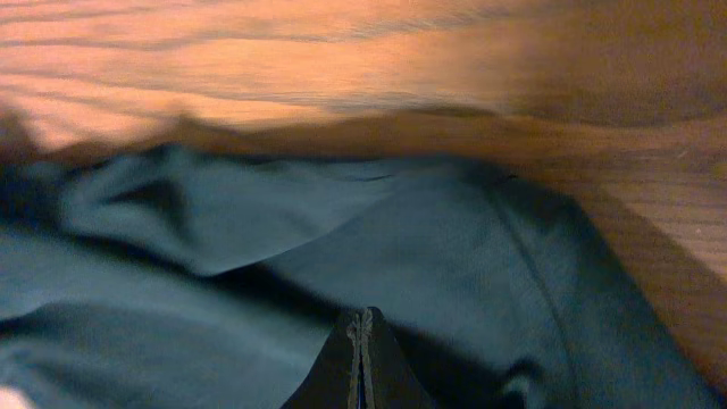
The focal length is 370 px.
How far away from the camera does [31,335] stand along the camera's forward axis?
247 mm

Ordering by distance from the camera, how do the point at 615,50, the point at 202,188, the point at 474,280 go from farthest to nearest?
the point at 202,188
the point at 474,280
the point at 615,50

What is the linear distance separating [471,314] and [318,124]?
93 millimetres

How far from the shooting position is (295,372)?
0.173 m

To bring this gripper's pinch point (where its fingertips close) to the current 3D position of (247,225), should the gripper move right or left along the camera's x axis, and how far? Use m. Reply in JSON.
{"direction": "left", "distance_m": 0.046}

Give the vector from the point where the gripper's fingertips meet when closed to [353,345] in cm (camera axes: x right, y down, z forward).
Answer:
(-0.1, -0.7, -2.2)

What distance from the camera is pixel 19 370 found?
0.261m

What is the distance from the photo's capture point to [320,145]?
14.8 centimetres

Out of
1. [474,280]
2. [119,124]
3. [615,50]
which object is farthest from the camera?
[119,124]

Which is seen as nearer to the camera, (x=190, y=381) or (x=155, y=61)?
(x=155, y=61)

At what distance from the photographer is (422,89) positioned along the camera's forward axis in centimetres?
12.9

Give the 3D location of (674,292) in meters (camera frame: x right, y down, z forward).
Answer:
(0.098, 0.028, 0.114)

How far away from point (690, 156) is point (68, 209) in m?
0.248

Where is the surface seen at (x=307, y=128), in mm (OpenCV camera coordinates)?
(-21, -30, 149)

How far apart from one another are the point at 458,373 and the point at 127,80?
20.2cm

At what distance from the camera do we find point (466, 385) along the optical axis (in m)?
0.143

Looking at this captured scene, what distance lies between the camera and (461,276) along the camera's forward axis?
0.134 metres

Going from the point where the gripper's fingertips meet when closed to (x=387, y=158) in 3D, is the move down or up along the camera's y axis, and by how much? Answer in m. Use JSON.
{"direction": "up", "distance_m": 0.051}

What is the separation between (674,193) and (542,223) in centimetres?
3.7

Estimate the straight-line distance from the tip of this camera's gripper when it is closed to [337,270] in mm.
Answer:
58

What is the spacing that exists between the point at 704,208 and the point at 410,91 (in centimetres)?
9.5

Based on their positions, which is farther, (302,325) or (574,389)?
(302,325)

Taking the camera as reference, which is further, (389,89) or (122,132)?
(122,132)

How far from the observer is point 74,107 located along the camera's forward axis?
0.199m

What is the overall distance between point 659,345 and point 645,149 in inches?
2.41

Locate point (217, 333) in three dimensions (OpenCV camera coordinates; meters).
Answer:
(-0.072, 0.066, 0.186)

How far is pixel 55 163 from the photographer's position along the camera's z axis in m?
0.211
